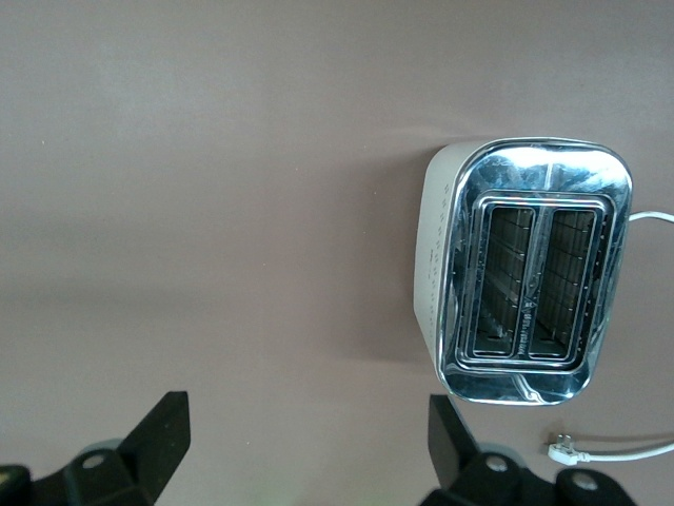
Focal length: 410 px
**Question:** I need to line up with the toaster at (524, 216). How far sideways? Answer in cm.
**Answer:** right: 18 centimetres

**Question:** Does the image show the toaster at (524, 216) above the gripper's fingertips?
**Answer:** yes

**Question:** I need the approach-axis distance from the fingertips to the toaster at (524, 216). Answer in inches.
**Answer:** 8 inches

